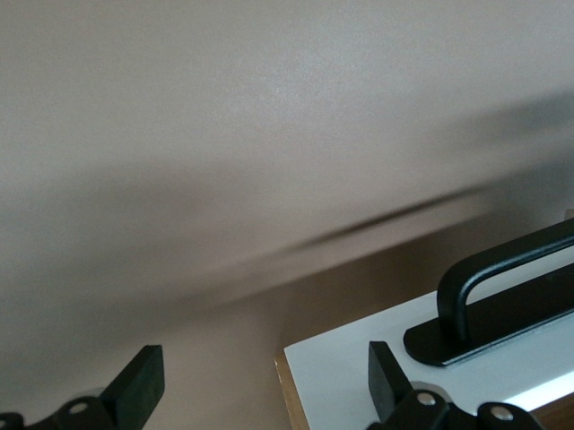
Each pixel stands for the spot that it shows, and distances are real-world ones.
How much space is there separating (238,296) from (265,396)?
0.360 ft

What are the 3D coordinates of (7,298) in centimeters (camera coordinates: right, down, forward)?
(-21.1, 6.0, 25.8)

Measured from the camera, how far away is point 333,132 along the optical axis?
0.931 ft

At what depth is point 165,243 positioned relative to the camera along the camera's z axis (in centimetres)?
27.4

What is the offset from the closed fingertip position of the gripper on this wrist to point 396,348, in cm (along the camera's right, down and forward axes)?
(7.5, 1.6, 4.4)

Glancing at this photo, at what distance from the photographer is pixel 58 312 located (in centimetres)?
26.8

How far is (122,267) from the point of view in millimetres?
271

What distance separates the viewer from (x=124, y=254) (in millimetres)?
269

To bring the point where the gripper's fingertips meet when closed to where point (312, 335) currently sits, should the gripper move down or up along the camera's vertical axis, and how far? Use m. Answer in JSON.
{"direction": "down", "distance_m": 0.047}

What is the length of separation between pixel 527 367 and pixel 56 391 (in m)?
0.339

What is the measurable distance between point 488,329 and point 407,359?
0.051 m

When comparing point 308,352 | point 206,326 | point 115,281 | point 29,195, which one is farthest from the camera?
point 206,326

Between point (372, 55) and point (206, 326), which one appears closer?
point (372, 55)

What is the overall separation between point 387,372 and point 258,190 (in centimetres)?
18.7

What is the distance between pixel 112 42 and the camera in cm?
23.5

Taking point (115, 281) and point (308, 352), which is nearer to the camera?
point (308, 352)

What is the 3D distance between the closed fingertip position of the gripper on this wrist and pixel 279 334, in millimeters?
159

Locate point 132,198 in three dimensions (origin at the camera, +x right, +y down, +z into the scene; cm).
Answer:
(-11.9, -1.5, 26.1)

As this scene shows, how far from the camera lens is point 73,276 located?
264mm

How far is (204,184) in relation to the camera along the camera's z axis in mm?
271

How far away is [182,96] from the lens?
252 millimetres

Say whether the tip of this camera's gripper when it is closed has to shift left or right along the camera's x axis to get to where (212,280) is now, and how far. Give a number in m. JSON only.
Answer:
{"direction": "left", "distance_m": 0.055}

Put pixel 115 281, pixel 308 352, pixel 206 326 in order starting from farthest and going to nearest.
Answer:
1. pixel 206 326
2. pixel 115 281
3. pixel 308 352

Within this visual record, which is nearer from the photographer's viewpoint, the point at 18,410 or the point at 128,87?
the point at 128,87

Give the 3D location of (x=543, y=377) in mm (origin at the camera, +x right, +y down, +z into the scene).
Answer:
(130, 81, 177)

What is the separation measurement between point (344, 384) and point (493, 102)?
0.909 ft

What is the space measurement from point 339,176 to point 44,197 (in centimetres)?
22.4
